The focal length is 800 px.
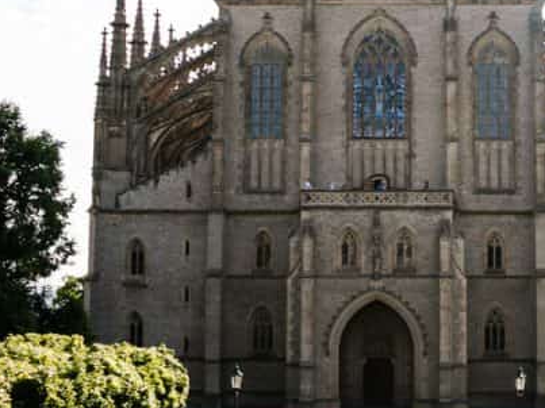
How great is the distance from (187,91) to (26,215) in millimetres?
12707

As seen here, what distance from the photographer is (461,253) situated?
1442 inches

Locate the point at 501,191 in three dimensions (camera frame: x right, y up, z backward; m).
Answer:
(11.65, 0.67, -39.73)

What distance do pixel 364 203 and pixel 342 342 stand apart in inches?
284

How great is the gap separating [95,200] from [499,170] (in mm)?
20752

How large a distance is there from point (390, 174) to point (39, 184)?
1662 cm

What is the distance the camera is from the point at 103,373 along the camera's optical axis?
22330 mm

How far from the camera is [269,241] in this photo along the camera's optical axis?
41.1 metres

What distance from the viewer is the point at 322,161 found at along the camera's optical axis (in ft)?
135

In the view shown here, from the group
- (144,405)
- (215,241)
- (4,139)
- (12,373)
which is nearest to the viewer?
(12,373)

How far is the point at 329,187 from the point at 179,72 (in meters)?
10.1

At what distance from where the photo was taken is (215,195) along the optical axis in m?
41.1

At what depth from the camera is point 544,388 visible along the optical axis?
123 feet

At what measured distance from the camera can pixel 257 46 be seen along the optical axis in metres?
42.4

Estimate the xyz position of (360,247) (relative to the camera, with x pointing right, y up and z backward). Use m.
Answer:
(4.17, -2.06, -37.46)

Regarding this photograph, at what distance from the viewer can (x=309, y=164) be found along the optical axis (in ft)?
133

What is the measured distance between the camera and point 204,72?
4471 centimetres

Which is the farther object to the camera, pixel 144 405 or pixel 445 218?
pixel 445 218

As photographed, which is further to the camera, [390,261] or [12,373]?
[390,261]

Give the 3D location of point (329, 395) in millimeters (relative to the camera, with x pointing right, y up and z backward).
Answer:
(2665, -8815, -36885)

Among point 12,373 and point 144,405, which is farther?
point 144,405

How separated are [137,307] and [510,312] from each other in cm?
1877

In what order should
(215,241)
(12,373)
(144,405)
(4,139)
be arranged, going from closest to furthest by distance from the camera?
(12,373) → (144,405) → (4,139) → (215,241)
